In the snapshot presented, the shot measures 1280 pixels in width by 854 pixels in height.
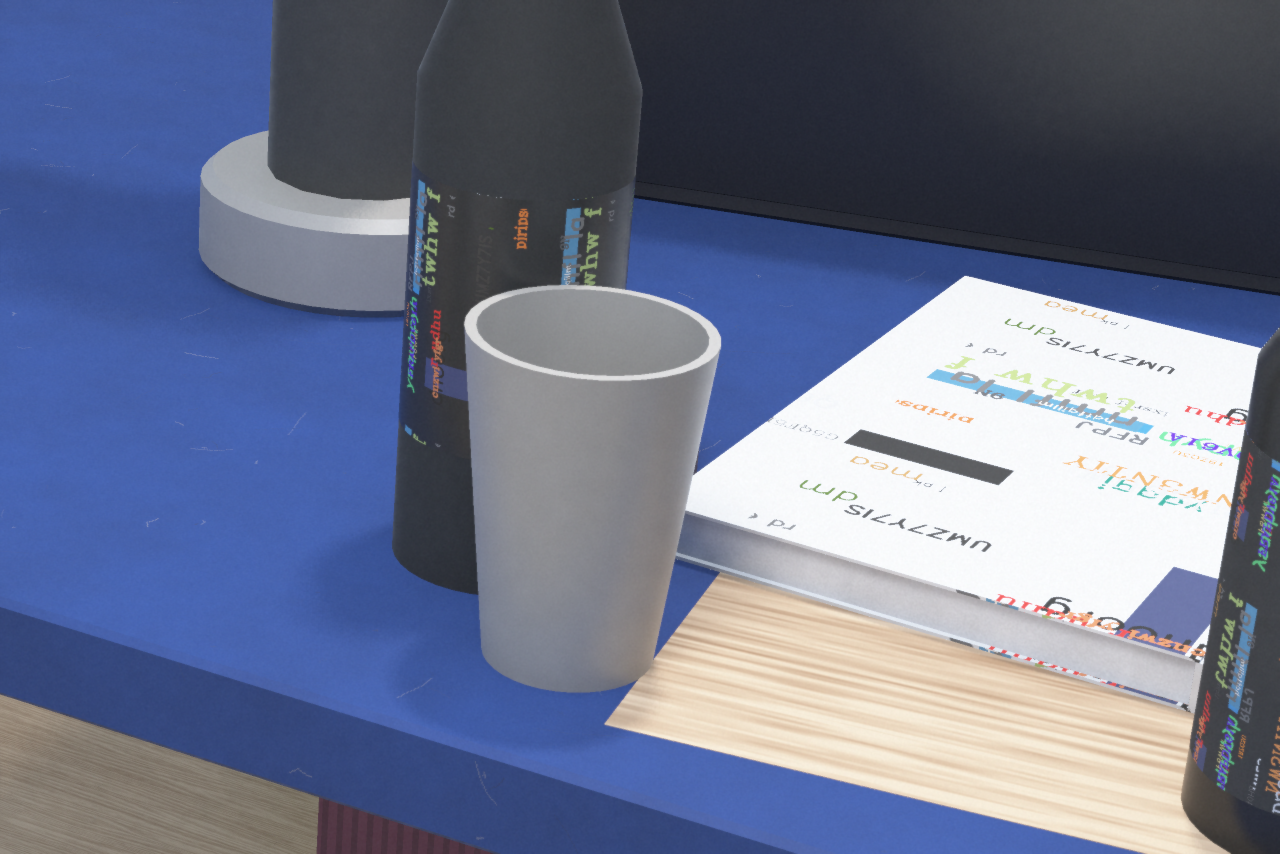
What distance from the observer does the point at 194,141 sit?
3.789 ft

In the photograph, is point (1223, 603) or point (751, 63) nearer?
point (1223, 603)

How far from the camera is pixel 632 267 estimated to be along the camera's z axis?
1.06 metres

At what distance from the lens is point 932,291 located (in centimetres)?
106.7

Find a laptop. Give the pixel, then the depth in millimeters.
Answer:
(978, 124), 1080 millimeters

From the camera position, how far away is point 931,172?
109.6 cm

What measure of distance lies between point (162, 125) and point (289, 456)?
0.32 metres

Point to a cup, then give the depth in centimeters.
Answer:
(581,474), 73.4 centimeters

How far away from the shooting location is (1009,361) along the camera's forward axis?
0.96 m

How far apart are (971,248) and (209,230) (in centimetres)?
28.9

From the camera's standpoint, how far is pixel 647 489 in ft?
2.43

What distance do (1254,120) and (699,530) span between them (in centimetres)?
32.4

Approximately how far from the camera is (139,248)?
3.415 feet

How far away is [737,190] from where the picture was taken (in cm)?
112.1

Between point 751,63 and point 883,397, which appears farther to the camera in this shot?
point 751,63

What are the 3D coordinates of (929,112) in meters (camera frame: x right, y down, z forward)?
(0.106, -0.115, 1.082)

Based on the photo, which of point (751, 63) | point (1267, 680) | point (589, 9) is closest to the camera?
point (1267, 680)

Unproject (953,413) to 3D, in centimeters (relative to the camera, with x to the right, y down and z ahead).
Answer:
(9.7, -0.4, 92.0)

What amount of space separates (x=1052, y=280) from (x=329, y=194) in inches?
10.68
